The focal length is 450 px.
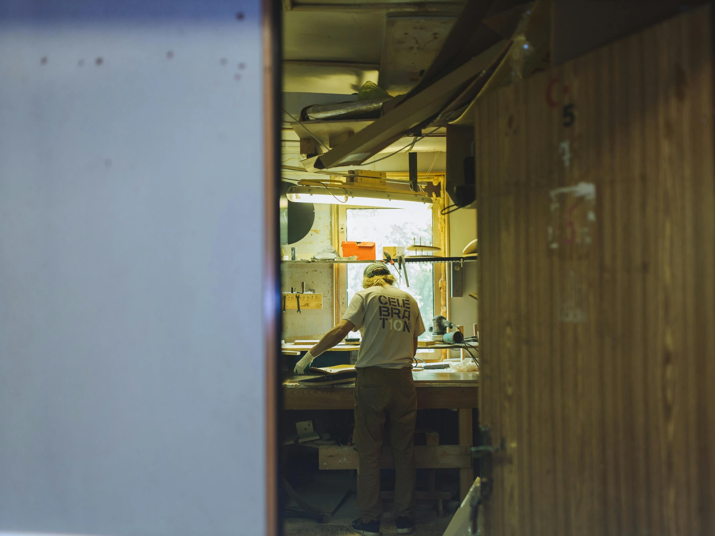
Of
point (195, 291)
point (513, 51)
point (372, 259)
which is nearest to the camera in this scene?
point (195, 291)

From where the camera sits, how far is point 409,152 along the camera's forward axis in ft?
11.0

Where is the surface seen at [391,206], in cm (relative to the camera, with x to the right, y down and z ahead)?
(32, -58, 421)

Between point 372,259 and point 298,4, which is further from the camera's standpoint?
point 372,259

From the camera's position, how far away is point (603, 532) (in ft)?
3.96

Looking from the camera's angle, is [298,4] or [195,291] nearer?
[195,291]

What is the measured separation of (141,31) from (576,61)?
3.83 ft

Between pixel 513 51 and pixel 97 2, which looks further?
pixel 513 51

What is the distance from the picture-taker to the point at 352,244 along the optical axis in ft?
16.9

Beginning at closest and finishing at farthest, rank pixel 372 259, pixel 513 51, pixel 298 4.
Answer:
pixel 513 51 → pixel 298 4 → pixel 372 259

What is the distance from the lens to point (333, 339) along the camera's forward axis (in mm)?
3280

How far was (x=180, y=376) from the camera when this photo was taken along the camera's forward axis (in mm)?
1127

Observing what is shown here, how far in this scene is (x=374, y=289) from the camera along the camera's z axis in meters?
3.30

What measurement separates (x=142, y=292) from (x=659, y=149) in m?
1.33

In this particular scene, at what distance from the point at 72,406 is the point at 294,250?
4.03 m

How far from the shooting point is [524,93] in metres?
1.39

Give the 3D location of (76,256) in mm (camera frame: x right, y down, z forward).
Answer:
(-713, -29, 1148)

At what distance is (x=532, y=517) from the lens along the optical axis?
1371 mm

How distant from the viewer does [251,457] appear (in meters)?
1.11

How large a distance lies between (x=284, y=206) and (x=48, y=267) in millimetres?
3374

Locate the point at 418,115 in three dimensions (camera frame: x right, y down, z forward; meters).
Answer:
(0.29, -0.73, 2.12)

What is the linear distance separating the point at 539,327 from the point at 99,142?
1324 mm

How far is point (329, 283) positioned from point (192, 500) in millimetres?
4353
